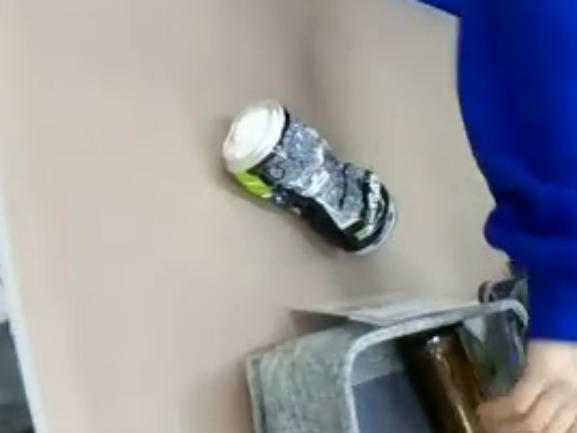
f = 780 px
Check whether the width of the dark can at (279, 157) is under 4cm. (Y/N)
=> N
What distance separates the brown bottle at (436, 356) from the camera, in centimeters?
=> 58.1cm
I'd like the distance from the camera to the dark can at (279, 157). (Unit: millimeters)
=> 498mm
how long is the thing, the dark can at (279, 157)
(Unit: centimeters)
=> 13.7cm
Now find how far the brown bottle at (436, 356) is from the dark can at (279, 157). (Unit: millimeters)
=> 196mm
